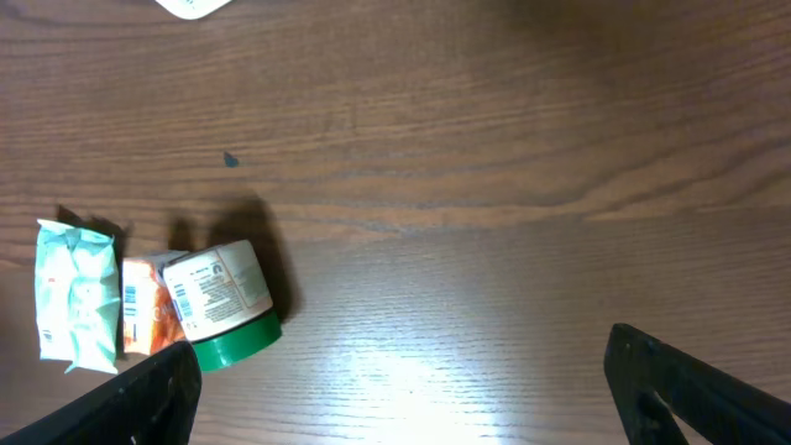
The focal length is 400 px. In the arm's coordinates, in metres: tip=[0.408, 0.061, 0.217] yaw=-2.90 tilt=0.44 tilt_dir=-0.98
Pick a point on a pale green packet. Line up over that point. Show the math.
Pale green packet: at (78, 298)
Where the gripper would land: (439, 261)
Offset right in the image ≈ -0.310 m
Offset up in the image ≈ -0.036 m
Image right, in the arm's axes = (cos(yaw), sin(yaw)) = (cos(-2.90), sin(-2.90)) = (-0.971, -0.239)
Image up, in the arm's axes = (-sin(yaw), cos(yaw)) = (0.239, -0.971)
Move = offset right × image right + offset up × image up = -0.310 × (-0.971, -0.239) + (-0.036) × (0.239, -0.971) = (0.292, 0.109) m
New position = tip + move = (0.408, 0.061) + (0.292, 0.109) = (0.700, 0.170) m
Distance to move = √(0.292² + 0.109²) = 0.312 m
Lined up already (within 0.02 m)? 0.312 ≥ 0.02, so no
